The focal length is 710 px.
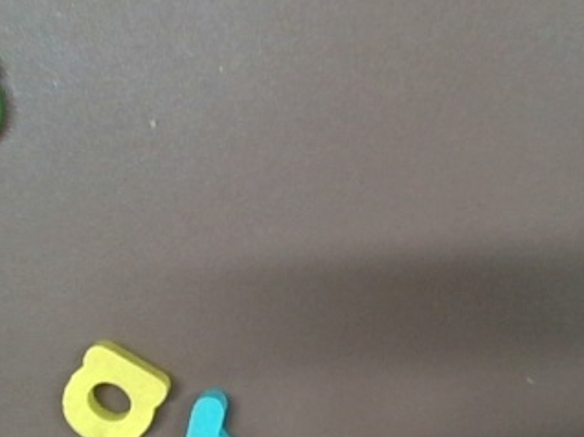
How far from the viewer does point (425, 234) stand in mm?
193

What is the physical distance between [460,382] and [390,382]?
0.064ft

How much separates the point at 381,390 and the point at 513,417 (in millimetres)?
39

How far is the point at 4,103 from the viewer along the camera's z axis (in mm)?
191

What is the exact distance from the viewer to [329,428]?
0.197 m

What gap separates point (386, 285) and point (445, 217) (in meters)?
0.024

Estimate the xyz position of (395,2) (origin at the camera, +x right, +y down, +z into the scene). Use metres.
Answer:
(0.027, -0.056, 0.188)

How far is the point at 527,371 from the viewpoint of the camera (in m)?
0.195

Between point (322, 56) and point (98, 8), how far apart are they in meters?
0.060

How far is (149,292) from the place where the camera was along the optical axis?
0.638 feet

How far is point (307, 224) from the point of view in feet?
0.632

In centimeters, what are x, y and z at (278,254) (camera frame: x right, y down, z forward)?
(-0.4, 1.0, 19.3)

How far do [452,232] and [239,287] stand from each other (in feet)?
0.197

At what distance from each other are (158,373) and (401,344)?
67 mm

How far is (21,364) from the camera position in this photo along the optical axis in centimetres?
19.6

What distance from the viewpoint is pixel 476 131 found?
0.625 ft

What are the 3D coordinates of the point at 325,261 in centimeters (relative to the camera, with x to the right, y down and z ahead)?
(0.9, 1.2, 19.3)

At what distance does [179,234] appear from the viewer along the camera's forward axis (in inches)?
7.60
